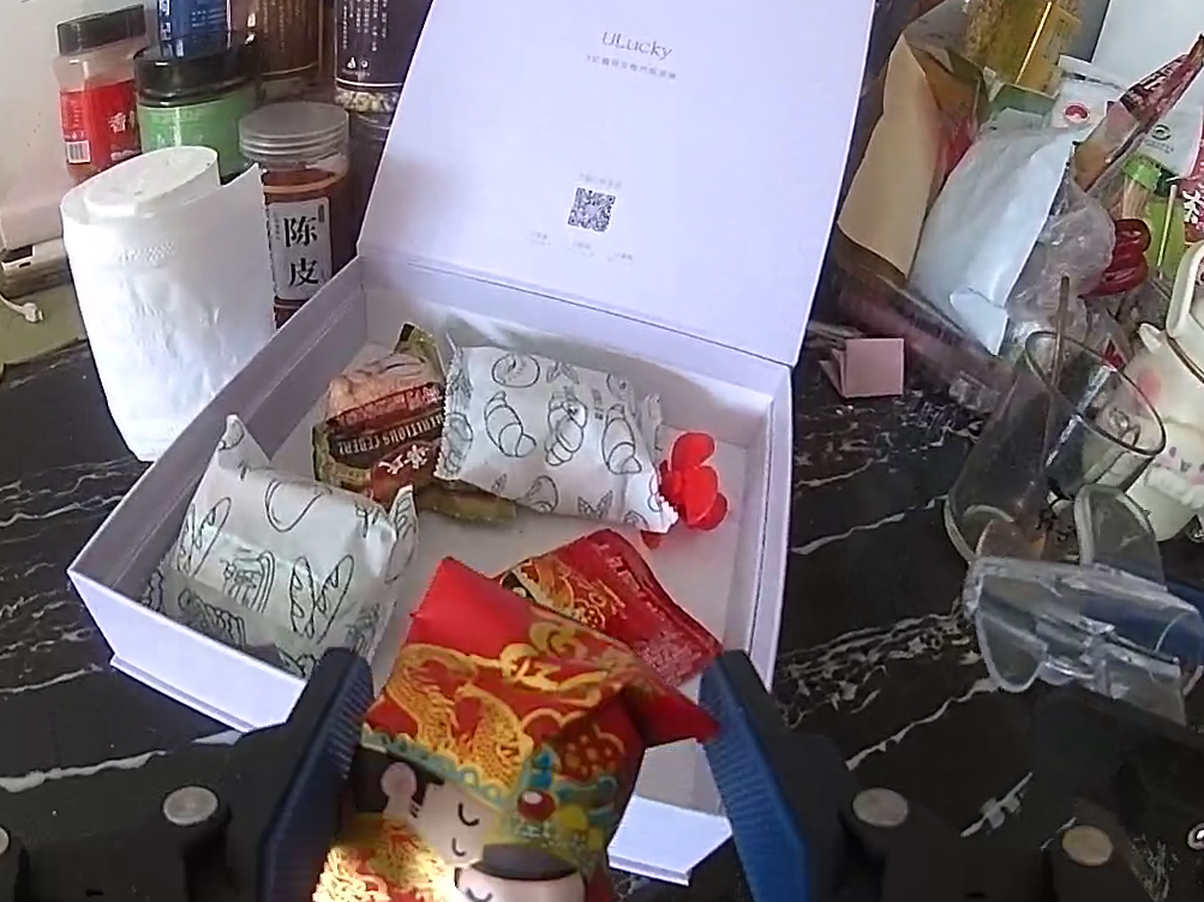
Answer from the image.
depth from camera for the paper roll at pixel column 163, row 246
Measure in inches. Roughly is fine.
10in
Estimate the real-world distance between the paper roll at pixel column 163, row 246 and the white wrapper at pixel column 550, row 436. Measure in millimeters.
169mm
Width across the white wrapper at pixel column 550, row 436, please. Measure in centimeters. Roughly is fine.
9cm
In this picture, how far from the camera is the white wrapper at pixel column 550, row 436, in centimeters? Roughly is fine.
29cm
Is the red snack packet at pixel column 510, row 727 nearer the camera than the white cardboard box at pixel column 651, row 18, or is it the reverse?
the red snack packet
